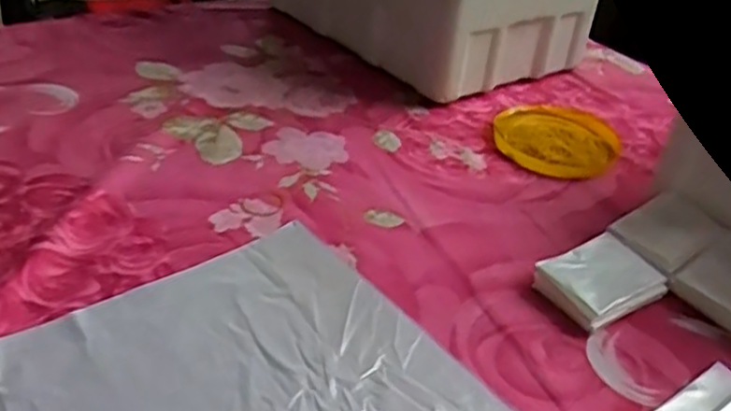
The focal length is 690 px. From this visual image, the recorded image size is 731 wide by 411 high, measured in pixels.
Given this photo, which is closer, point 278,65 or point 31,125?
point 31,125

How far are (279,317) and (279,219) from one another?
11.8cm

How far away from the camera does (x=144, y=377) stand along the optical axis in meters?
0.47

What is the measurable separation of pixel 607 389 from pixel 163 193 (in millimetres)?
402

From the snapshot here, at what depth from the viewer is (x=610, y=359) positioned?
1.647 ft

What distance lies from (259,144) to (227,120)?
0.06m

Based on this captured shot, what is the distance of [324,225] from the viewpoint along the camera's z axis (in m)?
0.61

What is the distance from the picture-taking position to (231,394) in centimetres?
45.5

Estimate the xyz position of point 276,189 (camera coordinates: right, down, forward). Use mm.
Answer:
(-82, -15, 642)

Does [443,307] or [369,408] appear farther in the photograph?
[443,307]

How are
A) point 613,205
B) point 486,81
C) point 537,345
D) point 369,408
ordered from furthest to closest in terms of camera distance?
1. point 486,81
2. point 613,205
3. point 537,345
4. point 369,408

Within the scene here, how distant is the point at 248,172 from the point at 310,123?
0.11m

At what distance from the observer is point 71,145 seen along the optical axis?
0.68 meters

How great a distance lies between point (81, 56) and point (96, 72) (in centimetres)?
5.5

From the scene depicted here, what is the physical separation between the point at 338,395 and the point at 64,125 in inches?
17.65

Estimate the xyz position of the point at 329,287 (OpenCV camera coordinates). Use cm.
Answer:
(-2.8, 6.3, 53.8)

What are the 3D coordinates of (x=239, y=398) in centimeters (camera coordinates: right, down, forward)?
(-8.2, 12.6, 45.2)

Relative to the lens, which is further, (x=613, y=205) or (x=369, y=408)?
(x=613, y=205)

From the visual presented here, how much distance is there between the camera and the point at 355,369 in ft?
1.56

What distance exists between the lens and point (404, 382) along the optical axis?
0.47 meters

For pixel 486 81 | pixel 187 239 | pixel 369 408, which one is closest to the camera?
pixel 369 408

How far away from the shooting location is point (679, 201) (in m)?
0.59

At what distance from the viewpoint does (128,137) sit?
0.69 m
